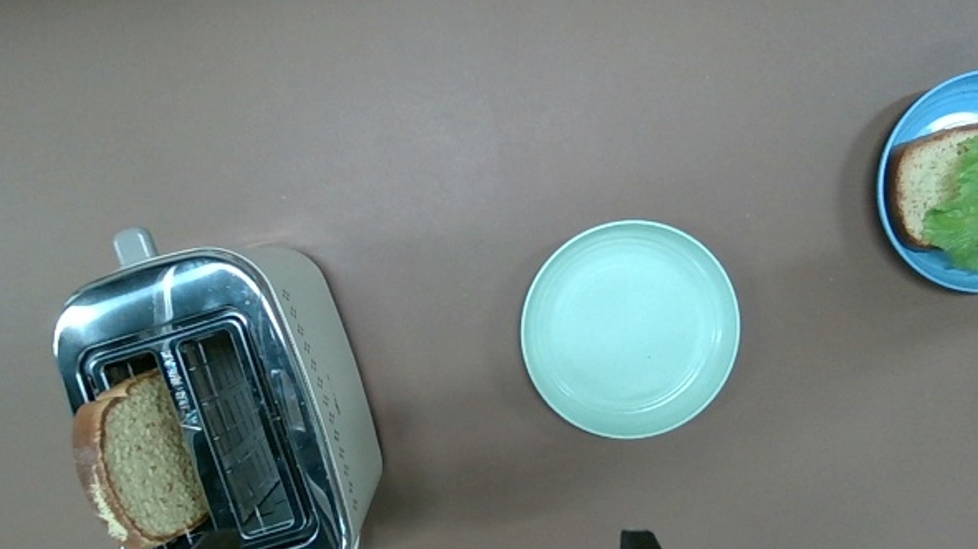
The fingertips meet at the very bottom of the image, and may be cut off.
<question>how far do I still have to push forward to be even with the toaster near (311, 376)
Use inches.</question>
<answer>It's 10.7 inches.</answer>
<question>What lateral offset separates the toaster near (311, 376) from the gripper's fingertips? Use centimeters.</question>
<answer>It's 10.0 centimeters left.</answer>
